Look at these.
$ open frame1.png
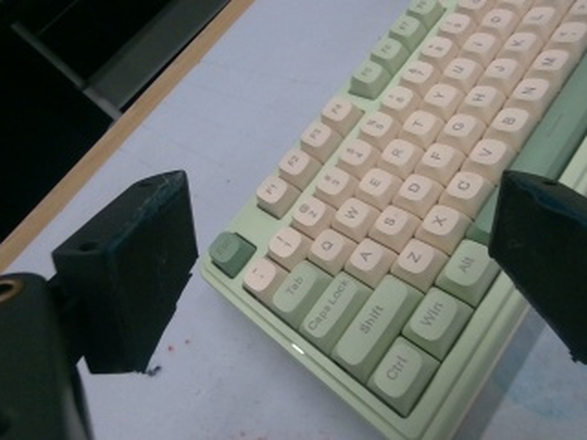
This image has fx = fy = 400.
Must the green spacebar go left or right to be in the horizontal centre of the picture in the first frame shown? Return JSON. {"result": "left"}
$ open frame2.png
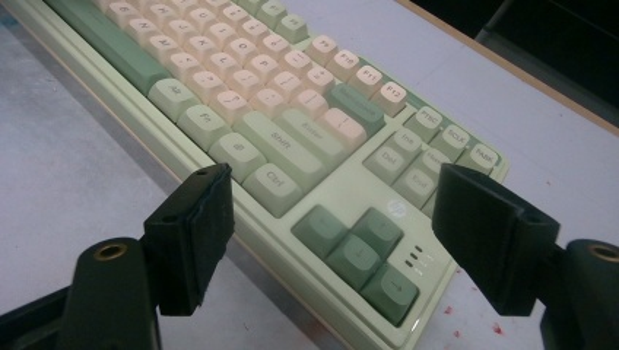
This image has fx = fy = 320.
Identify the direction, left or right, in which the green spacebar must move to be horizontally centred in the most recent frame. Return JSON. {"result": "right"}
